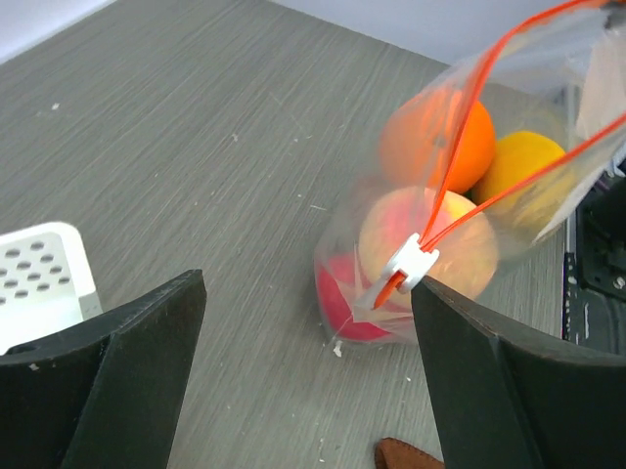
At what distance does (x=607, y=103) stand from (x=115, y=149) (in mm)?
431

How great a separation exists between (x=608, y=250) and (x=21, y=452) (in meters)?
0.519

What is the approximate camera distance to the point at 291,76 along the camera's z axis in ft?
1.766

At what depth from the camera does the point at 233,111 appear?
48.0 cm

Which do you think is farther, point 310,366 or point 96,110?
point 96,110

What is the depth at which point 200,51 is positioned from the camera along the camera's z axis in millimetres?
543

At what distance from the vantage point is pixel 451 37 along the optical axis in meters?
0.639

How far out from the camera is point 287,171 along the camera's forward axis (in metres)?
0.434

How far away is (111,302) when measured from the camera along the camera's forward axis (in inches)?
12.65

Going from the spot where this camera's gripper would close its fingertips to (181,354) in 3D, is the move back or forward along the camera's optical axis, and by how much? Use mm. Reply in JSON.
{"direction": "back", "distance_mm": 27}

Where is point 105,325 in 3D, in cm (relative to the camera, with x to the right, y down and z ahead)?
(-4.9, 2.1, 8.9)

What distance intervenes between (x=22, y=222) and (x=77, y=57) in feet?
0.890

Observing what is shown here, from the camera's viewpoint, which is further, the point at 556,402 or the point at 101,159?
the point at 101,159

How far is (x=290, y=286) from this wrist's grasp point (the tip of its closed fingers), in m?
0.206

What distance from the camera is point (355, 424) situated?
0.962 feet

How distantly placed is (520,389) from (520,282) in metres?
0.363

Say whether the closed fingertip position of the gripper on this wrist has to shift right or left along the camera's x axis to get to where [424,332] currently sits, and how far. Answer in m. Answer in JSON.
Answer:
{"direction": "right", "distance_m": 0.041}

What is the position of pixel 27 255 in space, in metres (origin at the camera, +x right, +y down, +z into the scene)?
(-0.201, 0.014, 0.266)

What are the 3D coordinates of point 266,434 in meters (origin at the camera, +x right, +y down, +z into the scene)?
(-0.035, 0.147, 0.281)

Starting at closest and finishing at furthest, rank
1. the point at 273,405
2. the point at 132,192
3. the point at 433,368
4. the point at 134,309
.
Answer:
the point at 134,309, the point at 433,368, the point at 273,405, the point at 132,192

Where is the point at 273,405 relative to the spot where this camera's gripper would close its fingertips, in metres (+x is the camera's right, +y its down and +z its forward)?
(-0.029, 0.113, 0.144)

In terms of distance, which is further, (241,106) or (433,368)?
(241,106)

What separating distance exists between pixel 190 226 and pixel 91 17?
41.6cm

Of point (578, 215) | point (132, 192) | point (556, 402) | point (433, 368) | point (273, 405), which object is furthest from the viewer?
point (578, 215)

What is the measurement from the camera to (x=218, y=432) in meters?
0.278

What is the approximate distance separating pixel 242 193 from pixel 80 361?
1.134ft

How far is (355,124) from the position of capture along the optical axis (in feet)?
1.631
